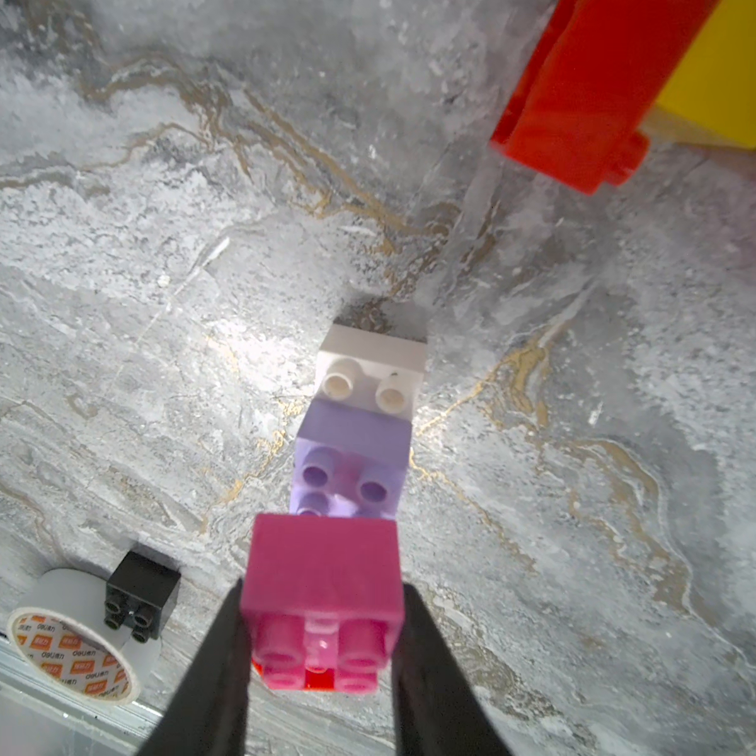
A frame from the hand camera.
When the pink lego brick at [321, 602] is the comparison point, does the lilac brick at [351, 445] sit farther from the camera or closer to it?
1: closer 2: farther
2
Does the width of the pink lego brick at [321, 602] fall short of 0.075 m?
1: No 2: Yes
2
To reach the lilac brick at [351, 445], which vertical direction in the picture must the pink lego brick at [321, 602] travel?
1: up 2: down
1
